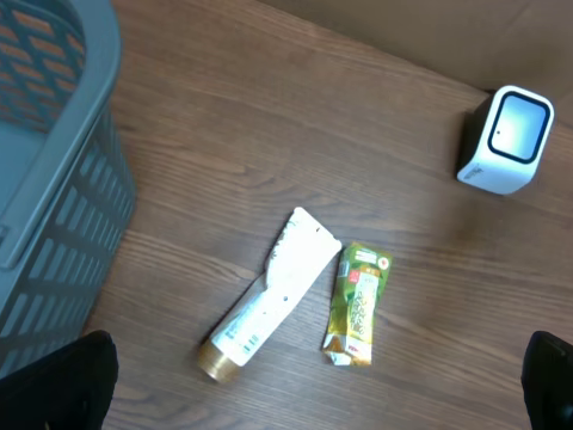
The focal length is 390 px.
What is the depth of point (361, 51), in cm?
57.8
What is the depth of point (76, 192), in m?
0.264
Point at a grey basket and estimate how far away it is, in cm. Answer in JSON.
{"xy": [31, 183], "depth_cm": 19.5}
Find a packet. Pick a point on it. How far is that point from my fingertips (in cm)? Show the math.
Where the fingertips would meet: pixel (309, 354), depth ~ 9.5 cm
Packet: pixel (365, 262), depth ~ 45.6 cm
Ahead = object depth - fingertip depth = 45.6 - 9.5 = 36.1 cm
Right of the fingertips ~ 6.2 cm
Down from the fingertips ~ 2.0 cm
Total distance = sqrt(ahead**2 + right**2 + down**2) = sqrt(36.1**2 + 6.2**2 + 2.0**2) = 36.7 cm
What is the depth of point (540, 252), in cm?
55.4
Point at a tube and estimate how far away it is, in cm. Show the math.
Pixel: (307, 246)
Edge pixels: (206, 371), (320, 225)
Size in pixels = sqrt((320 - 206)**2 + (371 - 225)**2) = 185 px
Physical size ~ 20.6 cm
Distance from the camera = focal length * physical size / size in pixels = 390 * 20.6 / 185 = 43.4 cm
